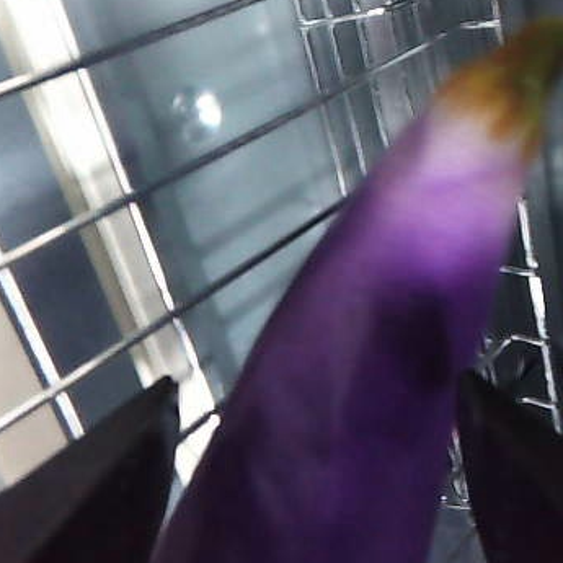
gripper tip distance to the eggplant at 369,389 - 0.012 meters
